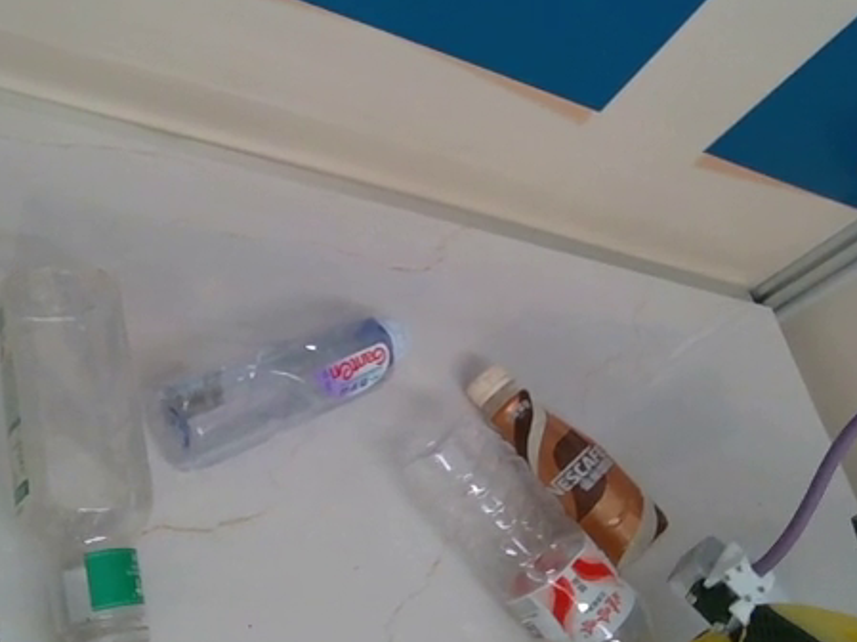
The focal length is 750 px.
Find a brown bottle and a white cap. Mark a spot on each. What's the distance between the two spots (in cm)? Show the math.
Brown bottle: pixel (569, 461), depth ≈ 51.2 cm
White cap: pixel (493, 379), depth ≈ 54.9 cm
Difference in the image plane ≈ 7.2 cm
Depth difference = 54.9 - 51.2 = 3.7 cm
Straight-line distance = sqrt(difference in the image plane^2 + depth difference^2) = sqrt(7.2^2 + 3.7^2) = 8.1 cm
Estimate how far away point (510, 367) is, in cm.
60.4
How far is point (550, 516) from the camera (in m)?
0.470
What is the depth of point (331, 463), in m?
0.484
